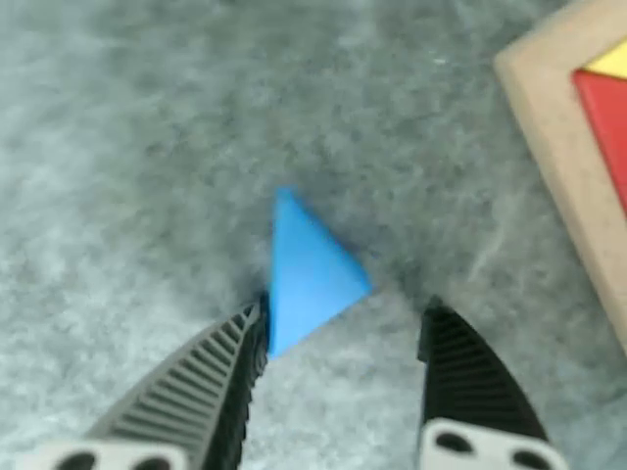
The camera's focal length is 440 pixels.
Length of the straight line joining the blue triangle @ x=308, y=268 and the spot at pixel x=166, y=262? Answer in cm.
Approx. 3.7cm
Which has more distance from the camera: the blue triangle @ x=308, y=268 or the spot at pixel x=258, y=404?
The spot at pixel x=258, y=404
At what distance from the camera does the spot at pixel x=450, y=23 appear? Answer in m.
Approx. 0.096m
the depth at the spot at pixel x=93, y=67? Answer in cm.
Approx. 9.4cm
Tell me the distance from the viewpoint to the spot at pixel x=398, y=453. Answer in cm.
Approx. 15.6cm
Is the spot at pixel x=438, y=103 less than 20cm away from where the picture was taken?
Yes
